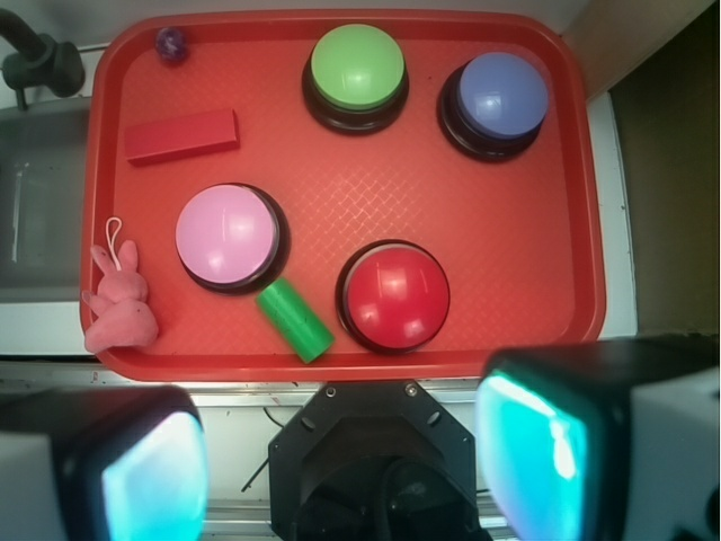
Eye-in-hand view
depth of the red button at (397, 295)
In inches, please. Round it. Just the number. -> 10
Quick one: the point at (138, 109) or the point at (697, 269), which is farther out from the camera? -> point at (138, 109)
From the camera, how far is the point at (469, 74), in inches? Round it. Just the number. -> 11
What is the true 3D distance from the red button at (397, 295) to the block at (181, 136), in inches? Round it. Just the number. -> 8
I want to know how far the point at (185, 195) is from the camera. In inches, please. Round it. Just the number. -> 12
Tell me the distance from the camera to the ball at (169, 43). In inches, please. Round it. Just the number. -> 11
Estimate the camera's range to the block at (181, 136). In inches, please. Round it. Just the number. -> 11
